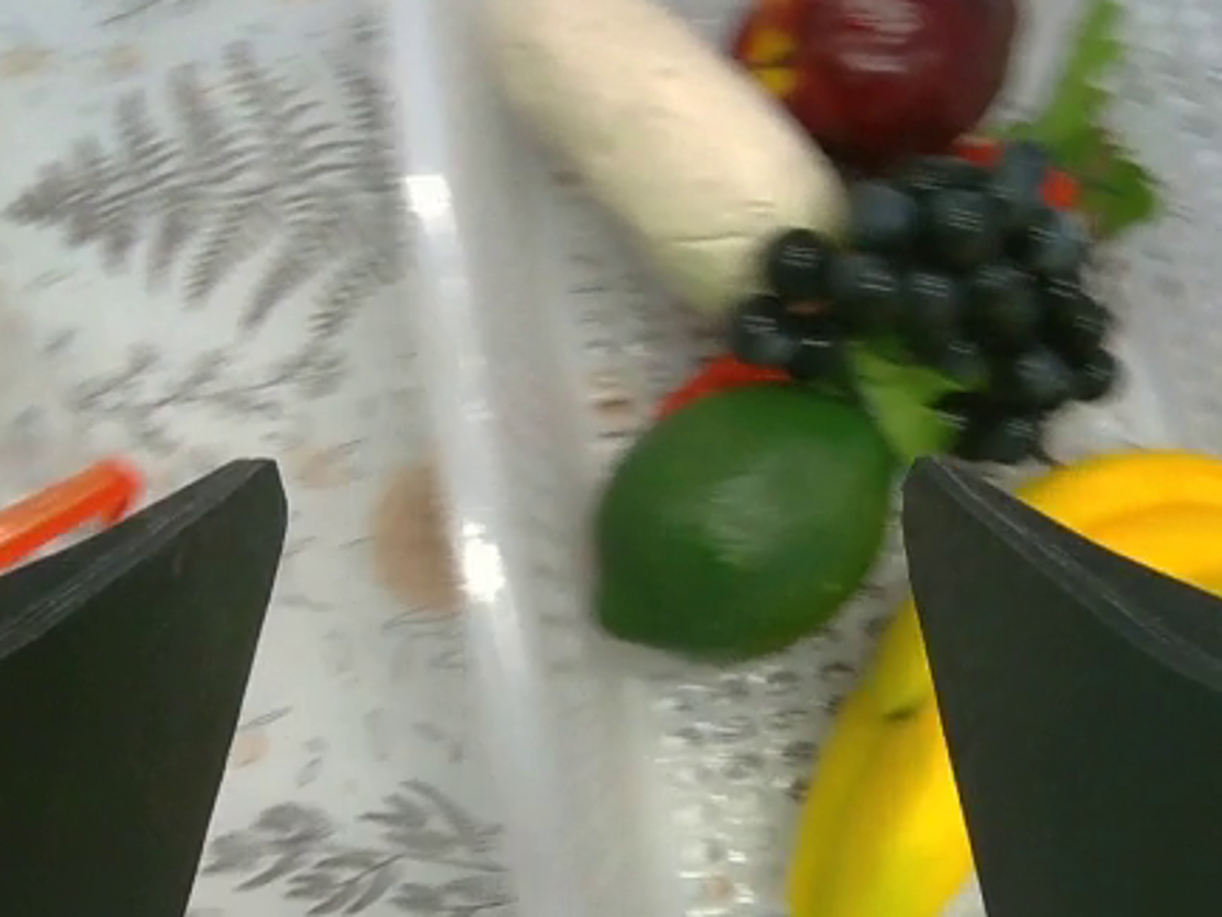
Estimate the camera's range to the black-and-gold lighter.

not in frame

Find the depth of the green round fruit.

259 mm

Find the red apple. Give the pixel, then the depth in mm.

(881, 35), 300 mm

